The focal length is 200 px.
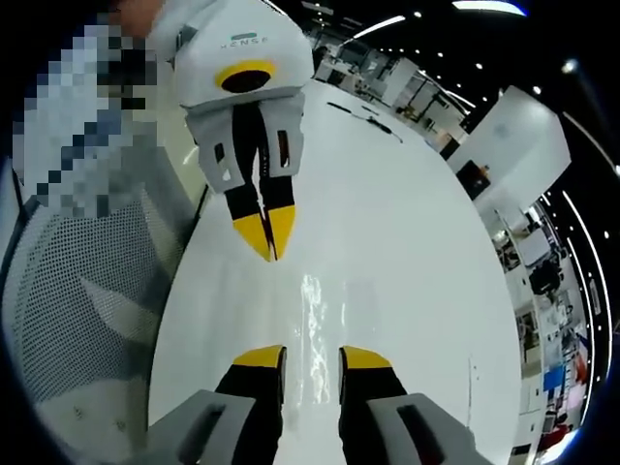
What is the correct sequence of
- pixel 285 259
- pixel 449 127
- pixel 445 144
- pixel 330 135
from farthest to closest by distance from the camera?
pixel 449 127 → pixel 445 144 → pixel 330 135 → pixel 285 259

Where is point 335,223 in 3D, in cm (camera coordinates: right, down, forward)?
(4.2, -4.0, 35.1)

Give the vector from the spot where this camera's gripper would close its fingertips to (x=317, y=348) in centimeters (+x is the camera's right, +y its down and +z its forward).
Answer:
(-0.4, 6.9, 10.0)

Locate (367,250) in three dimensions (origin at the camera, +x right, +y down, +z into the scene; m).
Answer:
(0.097, 0.007, 0.346)

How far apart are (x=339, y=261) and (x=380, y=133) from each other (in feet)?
2.50

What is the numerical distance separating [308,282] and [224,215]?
0.505 ft

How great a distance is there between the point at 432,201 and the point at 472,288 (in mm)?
316

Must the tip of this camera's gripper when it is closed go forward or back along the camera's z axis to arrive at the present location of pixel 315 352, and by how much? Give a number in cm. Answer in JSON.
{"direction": "forward", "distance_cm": 9.6}

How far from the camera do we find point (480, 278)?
50.1 cm

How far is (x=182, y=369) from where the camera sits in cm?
15.5

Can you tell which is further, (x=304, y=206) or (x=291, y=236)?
(x=304, y=206)

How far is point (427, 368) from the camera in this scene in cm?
26.3

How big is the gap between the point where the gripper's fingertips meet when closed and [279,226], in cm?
8.3

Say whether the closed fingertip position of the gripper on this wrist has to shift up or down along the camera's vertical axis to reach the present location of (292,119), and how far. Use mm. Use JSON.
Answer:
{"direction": "up", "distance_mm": 141}

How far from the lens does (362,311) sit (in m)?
0.28

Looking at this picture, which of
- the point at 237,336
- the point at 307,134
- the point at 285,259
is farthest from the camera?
the point at 307,134

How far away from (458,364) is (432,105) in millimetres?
5733

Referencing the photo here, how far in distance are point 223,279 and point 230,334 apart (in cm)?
6.7

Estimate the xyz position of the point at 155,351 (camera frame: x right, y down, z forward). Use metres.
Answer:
(-0.169, 0.114, 0.151)

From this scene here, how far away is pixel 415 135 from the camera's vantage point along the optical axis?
1.19 meters

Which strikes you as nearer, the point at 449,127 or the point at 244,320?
the point at 244,320

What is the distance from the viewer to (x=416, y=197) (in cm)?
55.5

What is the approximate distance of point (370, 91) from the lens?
3774mm

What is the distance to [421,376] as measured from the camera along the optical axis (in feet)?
0.82

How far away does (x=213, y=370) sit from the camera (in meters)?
0.17

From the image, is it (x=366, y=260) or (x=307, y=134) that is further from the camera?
(x=307, y=134)

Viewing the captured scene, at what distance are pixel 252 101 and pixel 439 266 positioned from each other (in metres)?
0.49
